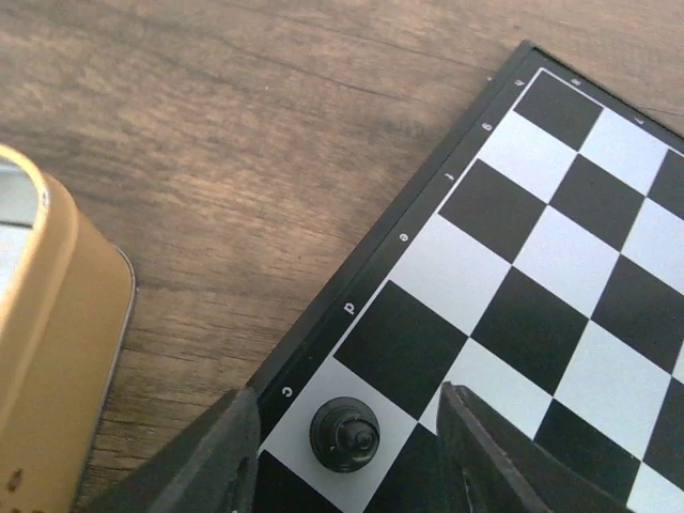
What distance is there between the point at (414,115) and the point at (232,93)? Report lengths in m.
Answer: roughly 0.080 m
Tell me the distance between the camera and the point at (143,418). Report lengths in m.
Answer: roughly 0.128 m
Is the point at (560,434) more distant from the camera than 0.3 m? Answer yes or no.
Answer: no
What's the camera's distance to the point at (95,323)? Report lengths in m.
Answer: roughly 0.117 m
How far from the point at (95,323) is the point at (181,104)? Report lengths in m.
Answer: roughly 0.100 m
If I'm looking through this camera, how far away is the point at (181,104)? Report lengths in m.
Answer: roughly 0.174 m
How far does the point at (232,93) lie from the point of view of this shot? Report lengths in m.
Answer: roughly 0.179 m
